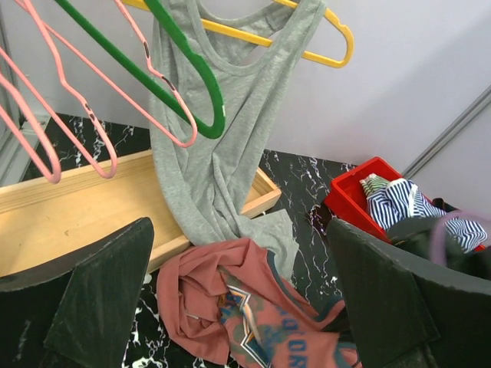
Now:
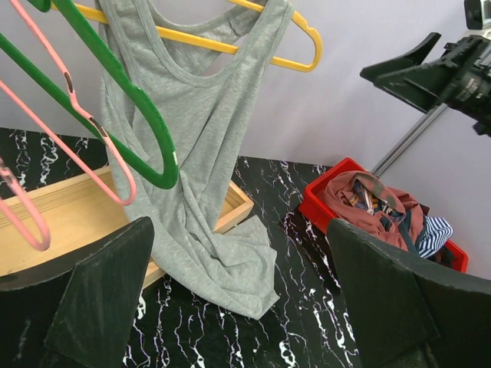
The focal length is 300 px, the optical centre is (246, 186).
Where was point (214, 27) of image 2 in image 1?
[252, 22]
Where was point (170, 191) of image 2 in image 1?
[203, 170]
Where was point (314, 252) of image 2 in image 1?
hidden
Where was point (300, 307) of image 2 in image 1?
[321, 292]
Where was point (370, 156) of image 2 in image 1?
[401, 157]
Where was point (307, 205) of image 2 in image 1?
[333, 198]
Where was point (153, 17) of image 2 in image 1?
[199, 10]
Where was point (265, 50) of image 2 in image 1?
[297, 44]
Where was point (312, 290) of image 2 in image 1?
[334, 278]
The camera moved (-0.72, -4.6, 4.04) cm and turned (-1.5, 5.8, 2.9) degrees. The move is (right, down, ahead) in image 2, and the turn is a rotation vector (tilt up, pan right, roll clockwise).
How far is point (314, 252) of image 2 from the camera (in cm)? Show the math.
In image 1: hidden, so can't triangulate
Estimated depth: about 72.4 cm
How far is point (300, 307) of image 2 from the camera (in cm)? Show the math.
In image 1: (321, 292)
Lens distortion: small
With the camera's turn undone = (321, 292) rotated by (1.5, -5.8, -2.9) degrees = (294, 278)
Parallax in y = 278 - 307 = -29 px
Pixels from centre = 278 - 186 = 92 px
Depth = (focal length * move down - pixels from centre * move ahead) / parallax = (300 * (-4.6) - 92 * 4.04) / (-29) = (-1380 - 371.68) / (-29) = -1751.68 / (-29) = 60.4 cm
